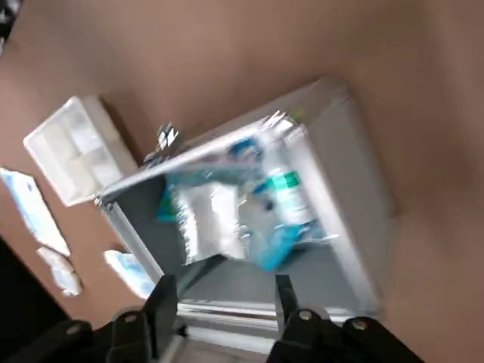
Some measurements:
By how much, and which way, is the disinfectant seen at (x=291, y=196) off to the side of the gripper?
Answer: From here, 52 mm right.
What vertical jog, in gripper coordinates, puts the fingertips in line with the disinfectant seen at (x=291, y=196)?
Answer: The gripper should go 30 mm up.
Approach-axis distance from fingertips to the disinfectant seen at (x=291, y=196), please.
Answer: The disinfectant seen at (x=291, y=196) is 111 mm ahead.
